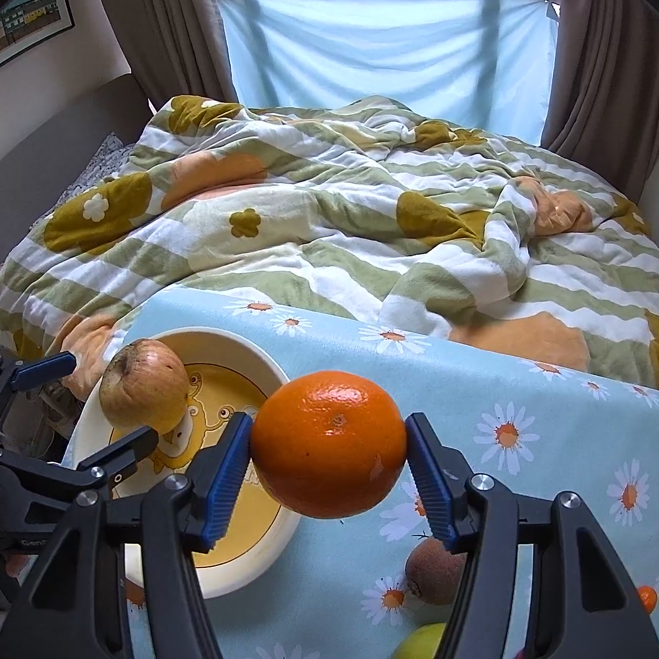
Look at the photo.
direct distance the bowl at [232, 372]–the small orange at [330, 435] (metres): 0.163
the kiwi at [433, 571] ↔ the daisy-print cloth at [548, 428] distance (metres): 0.141
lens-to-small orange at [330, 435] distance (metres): 0.094
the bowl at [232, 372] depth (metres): 0.239
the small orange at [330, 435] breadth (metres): 0.053
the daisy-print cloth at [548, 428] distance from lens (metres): 0.196
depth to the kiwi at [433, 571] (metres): 0.136
